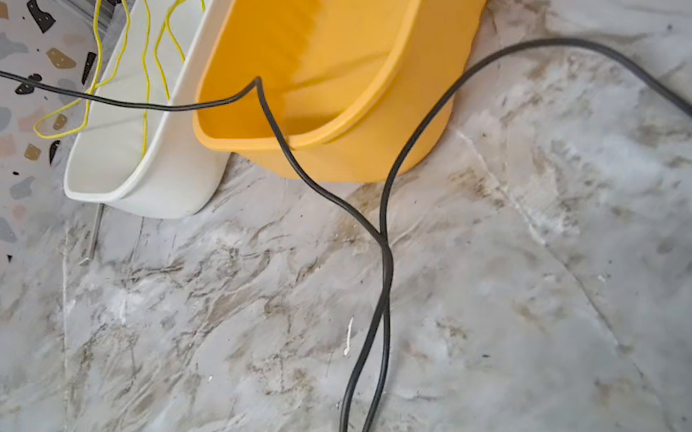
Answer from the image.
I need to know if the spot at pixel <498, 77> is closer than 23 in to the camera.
yes

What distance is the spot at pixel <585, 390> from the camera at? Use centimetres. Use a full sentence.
From where the picture was taken, the spot at pixel <585, 390> is about 16.9 cm away.

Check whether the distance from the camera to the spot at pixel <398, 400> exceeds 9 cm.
yes

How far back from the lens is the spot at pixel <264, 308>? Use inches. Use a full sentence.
Measured from the camera, the spot at pixel <264, 308> is 11.4 in away.

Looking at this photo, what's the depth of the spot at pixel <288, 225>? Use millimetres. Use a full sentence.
Measured from the camera, the spot at pixel <288, 225> is 307 mm away.

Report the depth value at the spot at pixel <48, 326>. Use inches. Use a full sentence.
In camera coordinates, the spot at pixel <48, 326> has a depth of 19.2 in.

